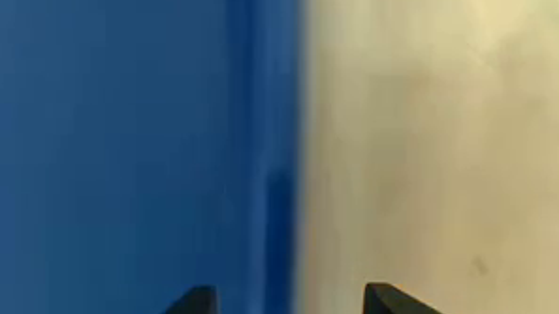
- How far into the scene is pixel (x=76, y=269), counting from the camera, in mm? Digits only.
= 148
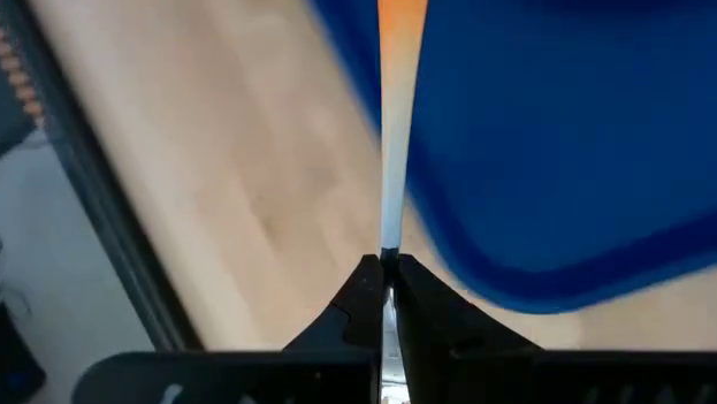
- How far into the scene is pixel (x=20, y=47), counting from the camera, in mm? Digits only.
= 309
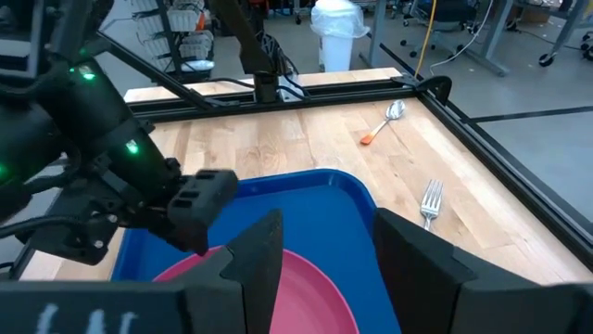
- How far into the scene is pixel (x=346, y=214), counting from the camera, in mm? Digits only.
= 448
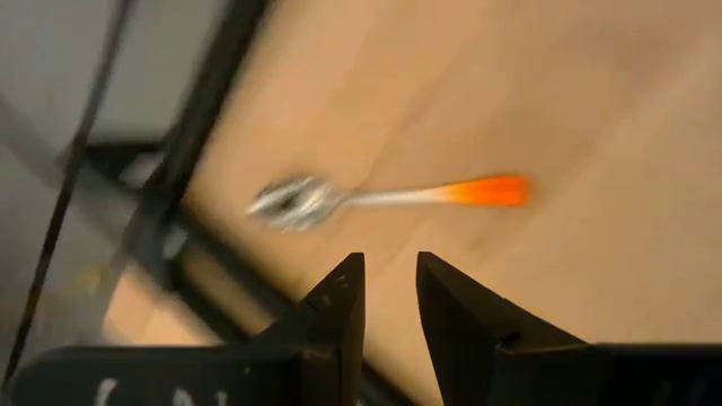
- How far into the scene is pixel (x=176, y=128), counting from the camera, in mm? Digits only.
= 246
